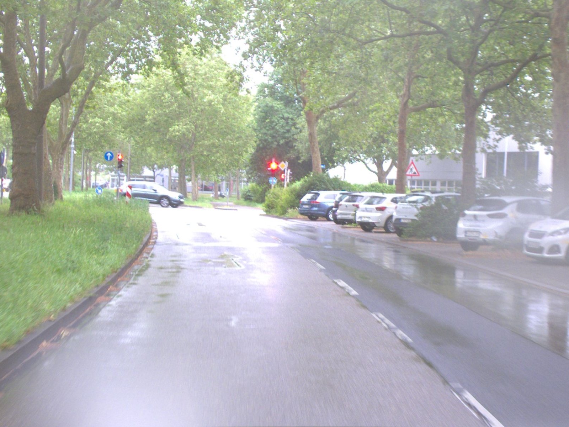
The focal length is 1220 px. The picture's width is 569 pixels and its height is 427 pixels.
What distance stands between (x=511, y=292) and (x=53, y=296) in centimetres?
1928

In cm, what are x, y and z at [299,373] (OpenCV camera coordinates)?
(13, 132, 1012)

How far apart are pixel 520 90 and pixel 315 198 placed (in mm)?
17801

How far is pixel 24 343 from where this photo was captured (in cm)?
1038

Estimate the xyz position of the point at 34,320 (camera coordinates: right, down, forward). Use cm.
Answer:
(-237, 101, 1159)

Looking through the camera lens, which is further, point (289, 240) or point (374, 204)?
point (374, 204)

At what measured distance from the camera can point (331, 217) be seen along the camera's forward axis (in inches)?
1975

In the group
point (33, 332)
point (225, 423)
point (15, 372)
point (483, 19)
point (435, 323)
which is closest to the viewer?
point (225, 423)

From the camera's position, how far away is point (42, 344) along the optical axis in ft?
36.1

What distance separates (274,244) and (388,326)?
14684 millimetres

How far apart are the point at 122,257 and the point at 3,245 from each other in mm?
2043

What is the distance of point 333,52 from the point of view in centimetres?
4197

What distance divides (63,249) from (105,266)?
80.9 inches

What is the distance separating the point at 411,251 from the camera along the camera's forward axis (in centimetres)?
3951

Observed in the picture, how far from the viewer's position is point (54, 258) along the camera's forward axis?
17.2m

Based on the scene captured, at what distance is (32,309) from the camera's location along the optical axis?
1189cm

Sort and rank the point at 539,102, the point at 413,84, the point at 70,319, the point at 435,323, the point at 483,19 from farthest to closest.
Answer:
the point at 413,84, the point at 539,102, the point at 483,19, the point at 435,323, the point at 70,319

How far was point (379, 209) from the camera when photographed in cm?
4477

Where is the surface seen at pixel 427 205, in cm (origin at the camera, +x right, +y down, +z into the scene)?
(461, -26, 3925)

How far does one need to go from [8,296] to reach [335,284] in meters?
7.36

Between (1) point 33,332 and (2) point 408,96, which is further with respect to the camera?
(2) point 408,96

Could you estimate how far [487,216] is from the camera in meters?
30.4

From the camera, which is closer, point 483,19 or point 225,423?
point 225,423
